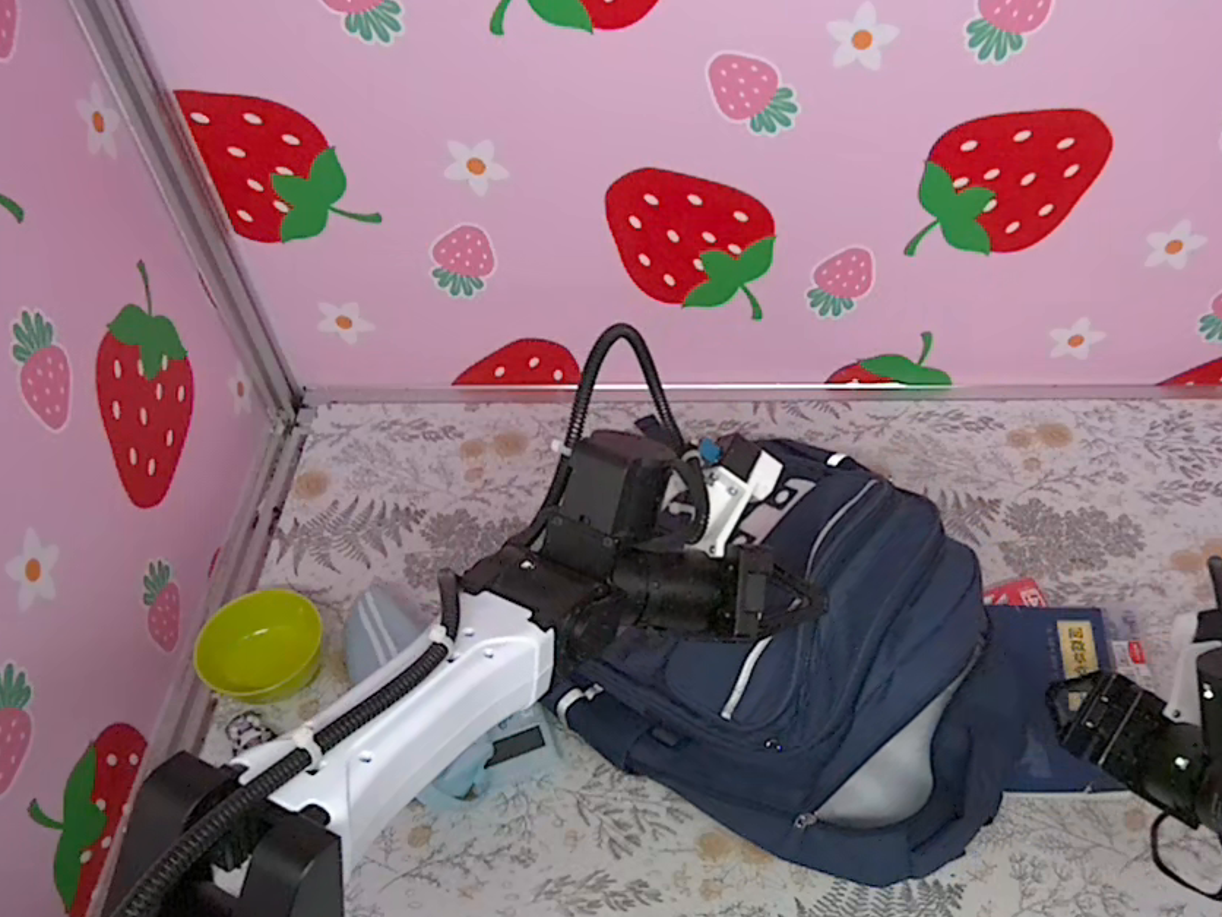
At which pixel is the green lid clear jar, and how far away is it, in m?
(259, 655), 1.009 m
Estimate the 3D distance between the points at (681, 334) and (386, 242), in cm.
33.1
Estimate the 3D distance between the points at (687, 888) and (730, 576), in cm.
31.5
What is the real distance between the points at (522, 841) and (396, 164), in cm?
66.1
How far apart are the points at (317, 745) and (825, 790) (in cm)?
42.3
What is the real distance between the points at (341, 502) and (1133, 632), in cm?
82.4
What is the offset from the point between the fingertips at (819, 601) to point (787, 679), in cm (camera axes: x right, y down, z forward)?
-2.5, 5.7, -0.9
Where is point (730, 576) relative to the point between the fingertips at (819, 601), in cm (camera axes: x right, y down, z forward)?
-6.6, -2.5, -8.0
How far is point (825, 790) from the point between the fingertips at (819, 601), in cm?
14.4
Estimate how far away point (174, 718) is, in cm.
103.3
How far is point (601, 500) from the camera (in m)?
0.661
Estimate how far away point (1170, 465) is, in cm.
118.3
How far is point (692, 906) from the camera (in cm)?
87.2
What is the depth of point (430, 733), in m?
0.529
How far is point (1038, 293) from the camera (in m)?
1.178
